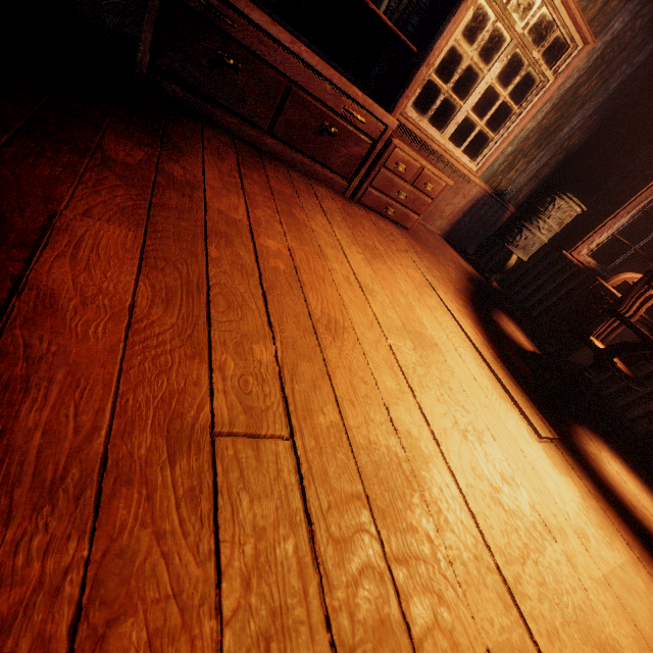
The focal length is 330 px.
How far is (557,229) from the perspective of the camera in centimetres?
407

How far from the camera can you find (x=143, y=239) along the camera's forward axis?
122 cm

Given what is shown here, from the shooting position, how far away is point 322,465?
3.32ft

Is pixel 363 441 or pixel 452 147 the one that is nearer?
pixel 363 441

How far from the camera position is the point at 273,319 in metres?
1.36

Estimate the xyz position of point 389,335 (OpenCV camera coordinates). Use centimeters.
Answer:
(35, 5, 184)

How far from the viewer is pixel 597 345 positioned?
2688 mm

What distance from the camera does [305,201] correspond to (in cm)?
258

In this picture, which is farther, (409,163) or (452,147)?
(452,147)

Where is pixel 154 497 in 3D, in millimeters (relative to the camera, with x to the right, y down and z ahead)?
(-377, 374, 715)

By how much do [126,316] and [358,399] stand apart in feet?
2.84

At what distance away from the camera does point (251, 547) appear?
0.75m

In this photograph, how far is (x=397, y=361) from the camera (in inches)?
66.6

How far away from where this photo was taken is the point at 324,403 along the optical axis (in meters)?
1.20

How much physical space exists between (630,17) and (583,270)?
2.62 meters

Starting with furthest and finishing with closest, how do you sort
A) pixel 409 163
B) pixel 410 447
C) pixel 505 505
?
1. pixel 409 163
2. pixel 505 505
3. pixel 410 447

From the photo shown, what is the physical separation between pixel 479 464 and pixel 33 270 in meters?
1.78

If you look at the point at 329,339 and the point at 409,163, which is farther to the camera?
the point at 409,163

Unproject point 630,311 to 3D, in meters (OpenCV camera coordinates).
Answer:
(2.58, -0.13, 2.77)

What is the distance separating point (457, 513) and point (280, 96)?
3020 mm

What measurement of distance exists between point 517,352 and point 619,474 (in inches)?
44.0

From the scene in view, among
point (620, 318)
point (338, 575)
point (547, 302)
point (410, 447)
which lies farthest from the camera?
point (547, 302)

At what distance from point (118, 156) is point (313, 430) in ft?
5.09
